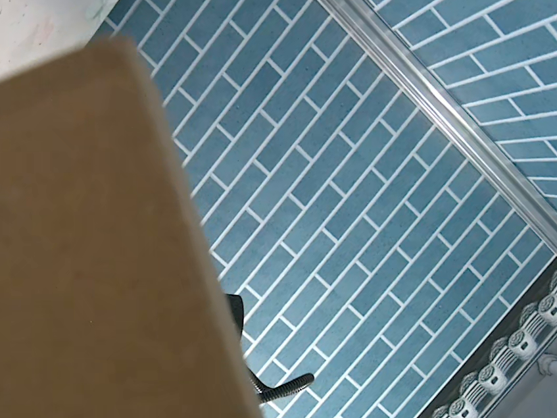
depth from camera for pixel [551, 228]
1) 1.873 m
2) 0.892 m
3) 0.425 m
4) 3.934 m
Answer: 2) 0.892 m
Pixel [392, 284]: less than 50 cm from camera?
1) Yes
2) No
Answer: 2) No
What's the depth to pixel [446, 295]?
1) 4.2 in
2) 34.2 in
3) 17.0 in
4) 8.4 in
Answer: 2) 34.2 in
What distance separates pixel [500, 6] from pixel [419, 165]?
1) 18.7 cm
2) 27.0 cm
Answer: 2) 27.0 cm
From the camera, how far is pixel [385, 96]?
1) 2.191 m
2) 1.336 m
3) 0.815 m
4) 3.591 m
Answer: 3) 0.815 m
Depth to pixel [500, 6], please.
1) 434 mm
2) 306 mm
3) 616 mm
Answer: 3) 616 mm
